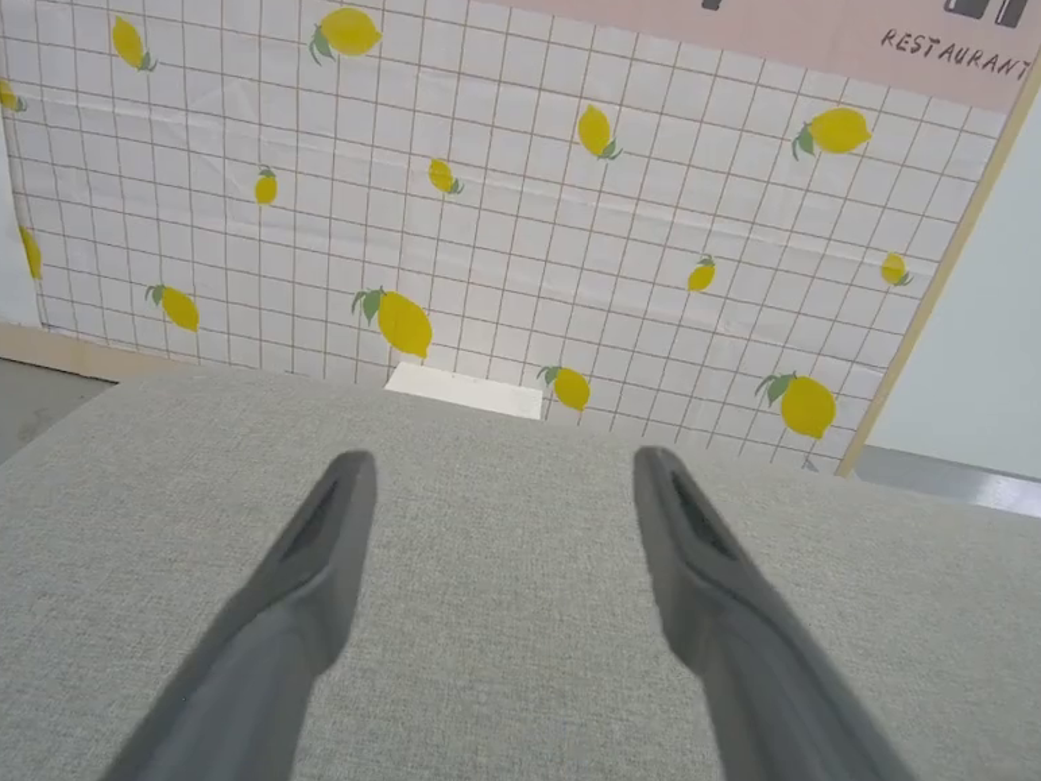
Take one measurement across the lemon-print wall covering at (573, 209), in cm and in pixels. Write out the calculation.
True span ≈ 124.7 cm
Endpoints: (10, 110), (931, 273)
Span in the image = √((931 − 10)² + (273 − 110)²) = 935 px
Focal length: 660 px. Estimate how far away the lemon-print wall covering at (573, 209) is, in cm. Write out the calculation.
Depth = focal length × true span / span in the image = 660 × 124.7 / 935 = 88.0 cm
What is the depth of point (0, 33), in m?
0.829
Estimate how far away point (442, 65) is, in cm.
79.3
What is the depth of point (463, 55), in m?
0.787
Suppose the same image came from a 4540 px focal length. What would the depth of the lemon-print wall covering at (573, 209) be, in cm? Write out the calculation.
Depth = focal length × true span / span in the image = 4540 × 124.7 / 935 = 605.5 cm
